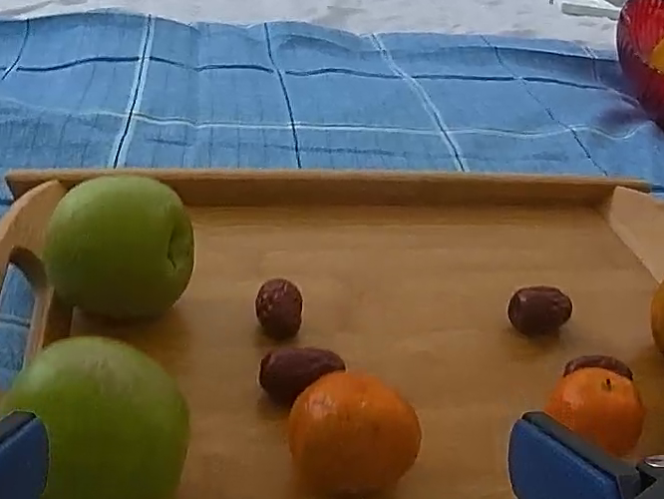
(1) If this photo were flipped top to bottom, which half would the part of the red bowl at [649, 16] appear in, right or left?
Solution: right
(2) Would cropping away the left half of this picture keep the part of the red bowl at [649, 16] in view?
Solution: yes
